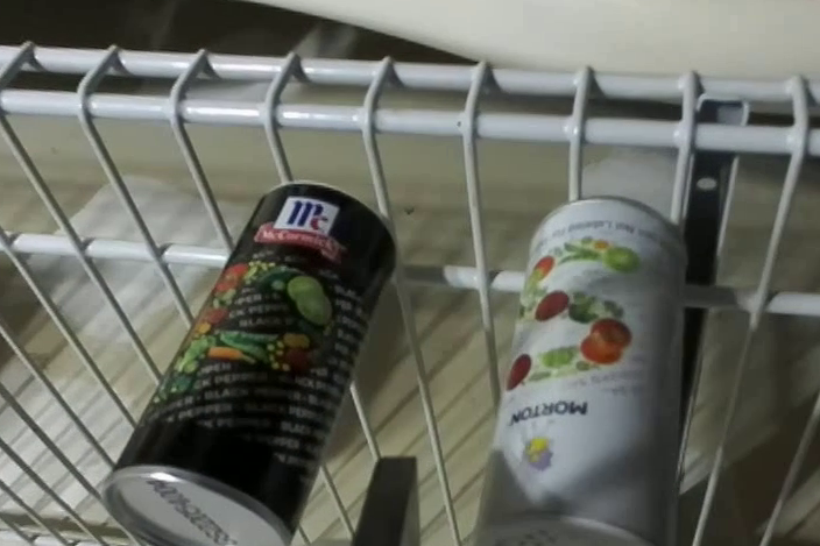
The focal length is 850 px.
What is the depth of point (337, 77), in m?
0.219
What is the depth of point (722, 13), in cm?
33.1
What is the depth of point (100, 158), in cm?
22.6
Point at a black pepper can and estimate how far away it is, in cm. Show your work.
Pixel: (253, 367)
Edges: (185, 337), (336, 418)
Size in pixels = sqrt((336 - 185)**2 + (418 - 337)**2) = 171 px
Real size ~ 3.8 cm
Depth = focal length * real size / size in pixels = 850 * 3.8 / 171 = 18.9 cm
